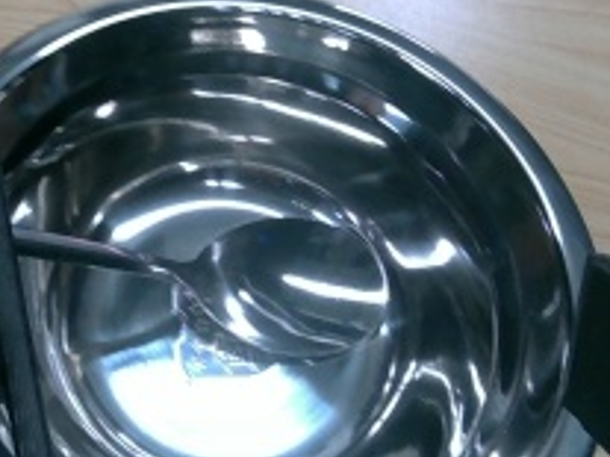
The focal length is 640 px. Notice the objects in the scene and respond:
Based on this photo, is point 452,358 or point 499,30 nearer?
point 452,358

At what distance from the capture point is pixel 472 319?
0.15 meters

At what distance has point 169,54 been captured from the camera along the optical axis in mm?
153

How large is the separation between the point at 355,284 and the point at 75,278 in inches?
2.63

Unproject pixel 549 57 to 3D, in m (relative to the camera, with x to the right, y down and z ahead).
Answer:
(0.087, -0.062, 0.245)

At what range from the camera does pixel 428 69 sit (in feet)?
0.51

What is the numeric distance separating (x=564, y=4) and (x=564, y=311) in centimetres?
17.5

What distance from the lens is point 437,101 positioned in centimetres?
15.6

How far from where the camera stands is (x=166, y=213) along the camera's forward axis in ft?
0.52

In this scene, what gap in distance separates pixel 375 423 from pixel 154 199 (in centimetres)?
7.6

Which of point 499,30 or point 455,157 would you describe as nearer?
point 455,157

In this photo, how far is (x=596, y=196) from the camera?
0.707ft

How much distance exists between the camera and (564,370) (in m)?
0.12

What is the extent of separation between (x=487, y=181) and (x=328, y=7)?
5.6 cm

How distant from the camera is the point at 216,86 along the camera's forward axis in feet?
0.53

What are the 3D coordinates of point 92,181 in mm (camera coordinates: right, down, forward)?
(-52, -11, 151)

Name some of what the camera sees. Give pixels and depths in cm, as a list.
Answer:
- shiny steel bowl (293, 378): 15.4 cm
- spoon (263, 281): 15.2 cm

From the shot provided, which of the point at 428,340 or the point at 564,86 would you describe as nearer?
the point at 428,340
